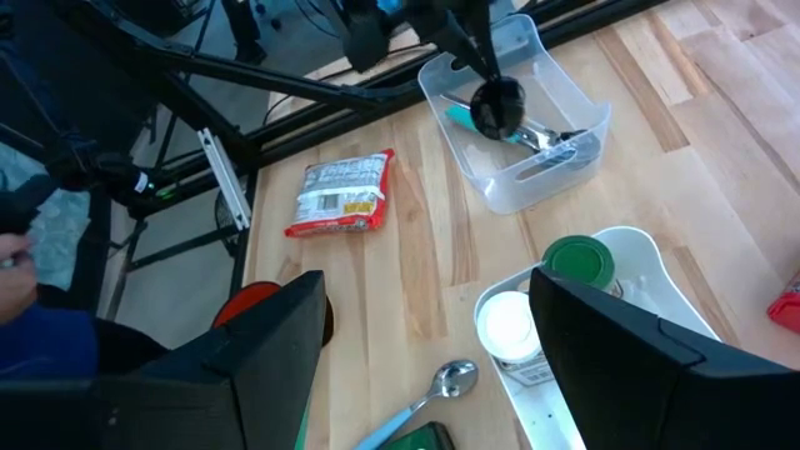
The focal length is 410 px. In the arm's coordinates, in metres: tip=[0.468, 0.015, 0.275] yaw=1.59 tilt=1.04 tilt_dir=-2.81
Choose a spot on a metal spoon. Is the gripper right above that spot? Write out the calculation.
Metal spoon: at (456, 375)
Where the gripper would land: (577, 425)
Offset right in the image ≈ -0.090 m
Offset up in the image ≈ 0.045 m
Image right, in the arm's axes = (cos(yaw), sin(yaw)) = (cos(1.59), sin(1.59)) = (-0.019, 1.000)
Image up, in the arm's axes = (-sin(yaw), cos(yaw)) = (-1.000, -0.019)
Move = offset right × image right + offset up × image up = -0.090 × (-0.019, 1.000) + 0.045 × (-1.000, -0.019) = (-0.043, -0.091) m
Target = tip + move = (0.468, 0.015) + (-0.043, -0.091) = (0.425, -0.076) m
Distance to move = √((-0.043)² + (-0.091)²) = 0.101 m
Lined up (within 0.02 m)? 0.101 ≥ 0.02, so no
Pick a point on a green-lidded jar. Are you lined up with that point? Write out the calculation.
Green-lidded jar: at (579, 258)
Where the gripper would land: (577, 425)
Offset right in the image ≈ 0.036 m
Offset up in the image ≈ 0.082 m
Image right, in the arm's axes = (cos(yaw), sin(yaw)) = (cos(1.59), sin(1.59)) = (-0.019, 1.000)
Image up, in the arm's axes = (-sin(yaw), cos(yaw)) = (-1.000, -0.019)
Move = offset right × image right + offset up × image up = 0.036 × (-0.019, 1.000) + 0.082 × (-1.000, -0.019) = (-0.083, 0.034) m
Target = tip + move = (0.468, 0.015) + (-0.083, 0.034) = (0.385, 0.049) m
Distance to move = √((-0.083)² + 0.034²) = 0.090 m
Lined up (within 0.02 m)? 0.090 ≥ 0.02, so no
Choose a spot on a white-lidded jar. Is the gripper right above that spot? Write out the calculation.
White-lidded jar: at (506, 325)
Where the gripper would land: (577, 425)
Offset right in the image ≈ -0.017 m
Offset up in the image ≈ 0.045 m
Image right, in the arm's axes = (cos(yaw), sin(yaw)) = (cos(1.59), sin(1.59)) = (-0.019, 1.000)
Image up, in the arm's axes = (-sin(yaw), cos(yaw)) = (-1.000, -0.019)
Move = offset right × image right + offset up × image up = -0.017 × (-0.019, 1.000) + 0.045 × (-1.000, -0.019) = (-0.045, -0.018) m
Target = tip + move = (0.468, 0.015) + (-0.045, -0.018) = (0.423, -0.003) m
Distance to move = √((-0.045)² + (-0.018)²) = 0.048 m
Lined up (within 0.02 m)? 0.048 ≥ 0.02, so no
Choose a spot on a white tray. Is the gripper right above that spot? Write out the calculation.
White tray: at (654, 294)
Where the gripper would land: (577, 425)
Offset right in the image ≈ 0.080 m
Offset up in the image ≈ 0.083 m
Image right, in the arm's axes = (cos(yaw), sin(yaw)) = (cos(1.59), sin(1.59)) = (-0.019, 1.000)
Image up, in the arm's axes = (-sin(yaw), cos(yaw)) = (-1.000, -0.019)
Move = offset right × image right + offset up × image up = 0.080 × (-0.019, 1.000) + 0.083 × (-1.000, -0.019) = (-0.085, 0.078) m
Target = tip + move = (0.468, 0.015) + (-0.085, 0.078) = (0.383, 0.093) m
Distance to move = √((-0.085)² + 0.078²) = 0.115 m
Lined up (within 0.02 m)? 0.115 ≥ 0.02, so no
